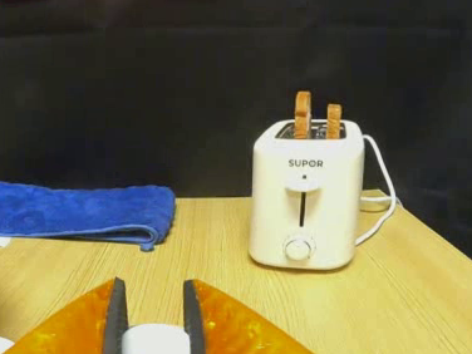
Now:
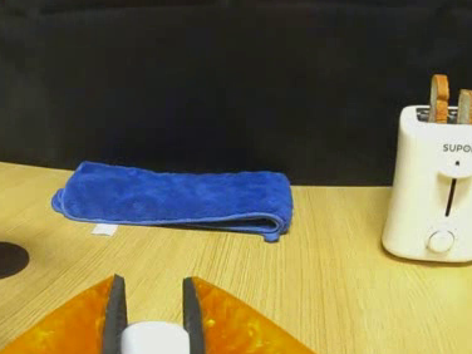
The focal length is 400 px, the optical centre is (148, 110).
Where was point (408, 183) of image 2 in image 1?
[263, 197]
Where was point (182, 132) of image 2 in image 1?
[71, 151]
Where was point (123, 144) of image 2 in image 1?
[20, 163]
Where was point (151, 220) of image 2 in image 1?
[39, 232]
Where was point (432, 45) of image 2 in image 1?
[308, 61]
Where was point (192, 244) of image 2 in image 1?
[73, 254]
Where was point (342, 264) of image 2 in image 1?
[208, 270]
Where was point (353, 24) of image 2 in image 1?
[223, 45]
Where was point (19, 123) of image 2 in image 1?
out of view
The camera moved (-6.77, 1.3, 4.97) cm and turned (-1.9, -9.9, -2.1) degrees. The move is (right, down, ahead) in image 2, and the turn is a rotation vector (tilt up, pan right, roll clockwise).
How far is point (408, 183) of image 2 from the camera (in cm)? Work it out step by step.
In image 1: (263, 197)
Lens distortion: too large to triangulate
Depth by eye ~ 31.4 cm
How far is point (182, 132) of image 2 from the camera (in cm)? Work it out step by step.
In image 1: (71, 151)
Lens distortion: too large to triangulate
Depth by eye ~ 60.8 cm
